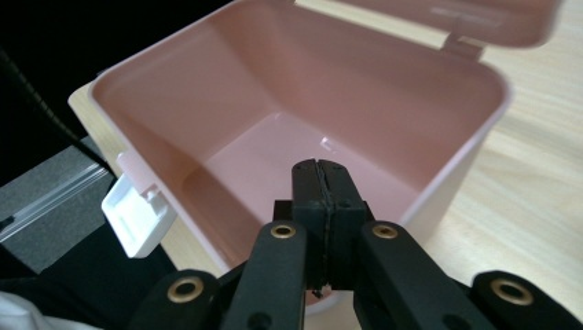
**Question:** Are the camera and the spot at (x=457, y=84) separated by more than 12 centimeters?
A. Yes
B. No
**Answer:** A

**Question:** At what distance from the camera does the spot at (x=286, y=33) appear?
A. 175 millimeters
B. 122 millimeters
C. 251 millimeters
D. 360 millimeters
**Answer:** C

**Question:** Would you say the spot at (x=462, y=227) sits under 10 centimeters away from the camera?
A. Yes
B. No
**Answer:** B

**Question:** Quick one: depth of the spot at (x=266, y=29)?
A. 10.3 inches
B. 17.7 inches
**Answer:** A

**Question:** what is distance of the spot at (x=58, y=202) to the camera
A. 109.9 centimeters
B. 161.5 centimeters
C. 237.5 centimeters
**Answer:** A

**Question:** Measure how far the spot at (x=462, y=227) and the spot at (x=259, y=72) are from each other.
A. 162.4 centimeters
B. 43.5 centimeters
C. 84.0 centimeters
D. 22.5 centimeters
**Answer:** D

